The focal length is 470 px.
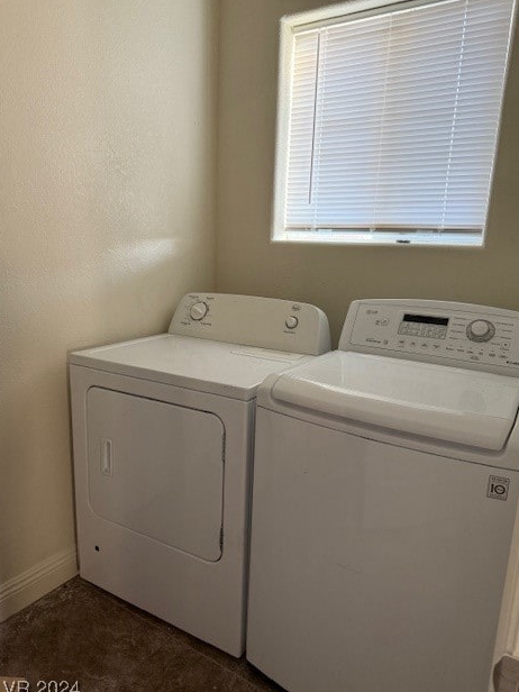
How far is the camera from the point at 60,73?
1471 mm

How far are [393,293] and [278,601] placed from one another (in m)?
1.13

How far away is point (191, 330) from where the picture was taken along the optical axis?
1.96 m

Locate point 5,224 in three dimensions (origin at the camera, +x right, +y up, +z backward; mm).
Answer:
(-756, 362, -1390)

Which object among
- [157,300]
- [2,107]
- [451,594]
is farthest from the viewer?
[157,300]

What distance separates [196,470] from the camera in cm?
137

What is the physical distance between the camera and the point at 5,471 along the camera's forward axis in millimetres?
1491

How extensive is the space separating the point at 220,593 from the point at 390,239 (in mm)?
1395

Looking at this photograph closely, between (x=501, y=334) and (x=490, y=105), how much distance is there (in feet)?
2.63

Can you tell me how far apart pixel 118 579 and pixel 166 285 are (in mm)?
1143

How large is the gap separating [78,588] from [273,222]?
1.64 meters

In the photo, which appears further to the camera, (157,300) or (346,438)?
(157,300)

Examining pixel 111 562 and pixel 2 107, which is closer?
pixel 2 107

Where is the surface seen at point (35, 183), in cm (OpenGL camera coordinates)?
(-70, 50, -145)

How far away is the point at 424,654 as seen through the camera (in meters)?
1.05

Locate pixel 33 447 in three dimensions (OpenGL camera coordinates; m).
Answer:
(-0.76, -0.34, -1.57)

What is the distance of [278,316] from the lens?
70.9 inches

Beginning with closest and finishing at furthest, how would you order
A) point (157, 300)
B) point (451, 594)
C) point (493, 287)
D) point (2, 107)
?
point (451, 594)
point (2, 107)
point (493, 287)
point (157, 300)

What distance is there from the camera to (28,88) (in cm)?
139

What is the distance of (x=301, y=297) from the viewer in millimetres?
2010

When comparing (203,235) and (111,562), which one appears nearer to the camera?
(111,562)

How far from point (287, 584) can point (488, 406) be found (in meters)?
0.69

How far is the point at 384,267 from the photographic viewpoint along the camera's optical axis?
1802 millimetres
